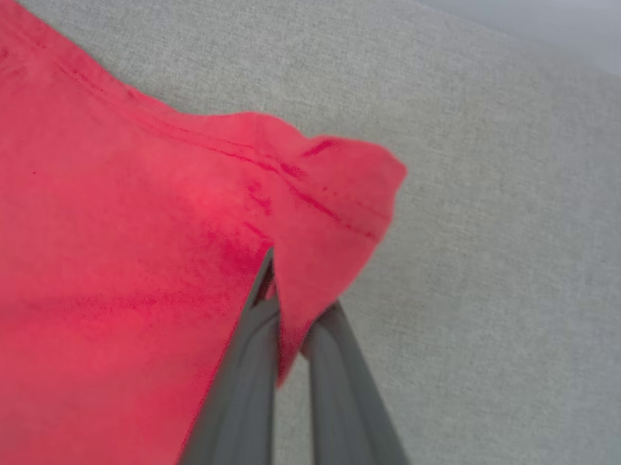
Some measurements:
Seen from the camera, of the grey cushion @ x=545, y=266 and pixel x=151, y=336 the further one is the grey cushion @ x=545, y=266.
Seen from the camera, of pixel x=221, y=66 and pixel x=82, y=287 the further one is pixel x=221, y=66.
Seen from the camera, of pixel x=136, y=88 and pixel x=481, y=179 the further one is pixel x=481, y=179.
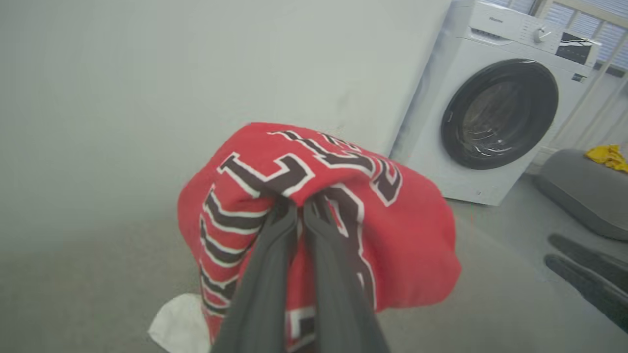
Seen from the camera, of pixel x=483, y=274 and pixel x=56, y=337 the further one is pixel x=483, y=274.
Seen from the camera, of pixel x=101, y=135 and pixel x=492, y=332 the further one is pixel x=101, y=135.
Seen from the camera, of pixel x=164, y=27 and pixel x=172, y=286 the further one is pixel x=164, y=27.
